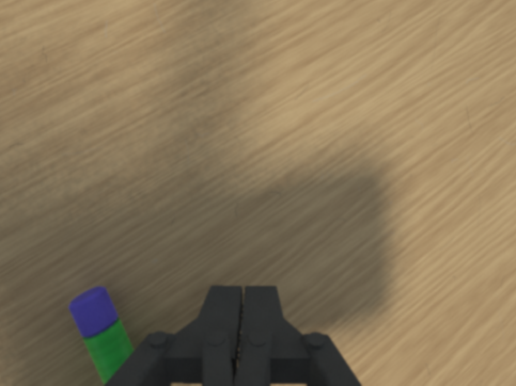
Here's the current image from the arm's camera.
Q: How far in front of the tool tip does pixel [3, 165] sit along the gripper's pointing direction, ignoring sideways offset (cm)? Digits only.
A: 0.7
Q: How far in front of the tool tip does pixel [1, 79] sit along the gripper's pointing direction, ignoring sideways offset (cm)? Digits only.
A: 1.8
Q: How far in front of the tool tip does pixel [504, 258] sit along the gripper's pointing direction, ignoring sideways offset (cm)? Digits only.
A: 4.1
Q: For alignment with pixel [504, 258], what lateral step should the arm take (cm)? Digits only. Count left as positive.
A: -10.3
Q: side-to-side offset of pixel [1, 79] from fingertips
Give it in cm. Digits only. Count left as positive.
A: 7.2
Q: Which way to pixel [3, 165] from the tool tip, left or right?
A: left
